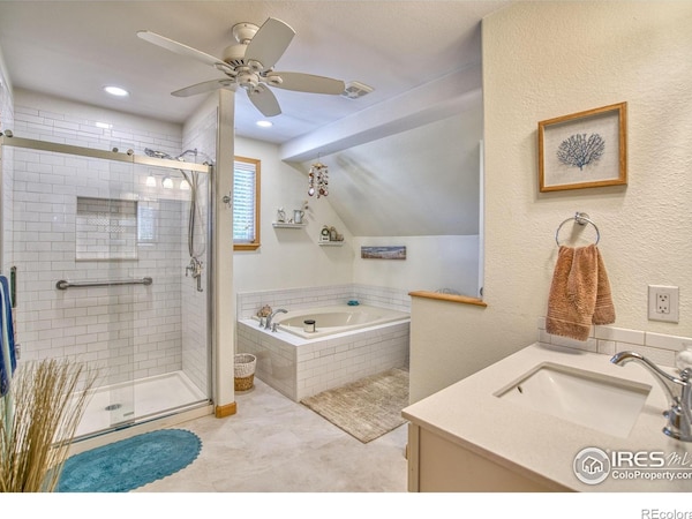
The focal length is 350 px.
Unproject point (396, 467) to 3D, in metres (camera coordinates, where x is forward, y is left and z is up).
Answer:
(2.05, -0.30, -1.23)

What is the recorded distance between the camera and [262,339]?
11.0ft

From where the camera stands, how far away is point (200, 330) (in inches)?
116

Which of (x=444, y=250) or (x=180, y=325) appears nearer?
(x=180, y=325)

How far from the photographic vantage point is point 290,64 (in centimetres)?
229

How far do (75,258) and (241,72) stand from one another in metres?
2.21

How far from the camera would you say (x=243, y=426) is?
2533 millimetres

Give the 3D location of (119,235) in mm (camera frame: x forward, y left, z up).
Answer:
(2930, 1909, 199)

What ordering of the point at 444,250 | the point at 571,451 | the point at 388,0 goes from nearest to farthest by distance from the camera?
the point at 571,451 < the point at 388,0 < the point at 444,250

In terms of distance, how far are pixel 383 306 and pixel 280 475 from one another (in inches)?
108

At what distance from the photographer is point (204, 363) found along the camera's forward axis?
112 inches

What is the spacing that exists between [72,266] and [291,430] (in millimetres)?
2214

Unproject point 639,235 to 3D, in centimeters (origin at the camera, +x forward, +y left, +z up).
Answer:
(136, -115, 9)

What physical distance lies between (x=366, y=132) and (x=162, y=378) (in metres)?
2.90

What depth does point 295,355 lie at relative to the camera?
293cm

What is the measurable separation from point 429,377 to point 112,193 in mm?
2827

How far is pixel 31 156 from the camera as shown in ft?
8.64

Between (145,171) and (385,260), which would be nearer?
(145,171)

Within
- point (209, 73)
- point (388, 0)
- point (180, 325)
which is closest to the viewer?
point (388, 0)

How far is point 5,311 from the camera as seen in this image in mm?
1542

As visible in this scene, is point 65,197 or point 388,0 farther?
point 65,197

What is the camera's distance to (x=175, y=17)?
72.6 inches

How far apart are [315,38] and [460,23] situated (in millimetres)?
808
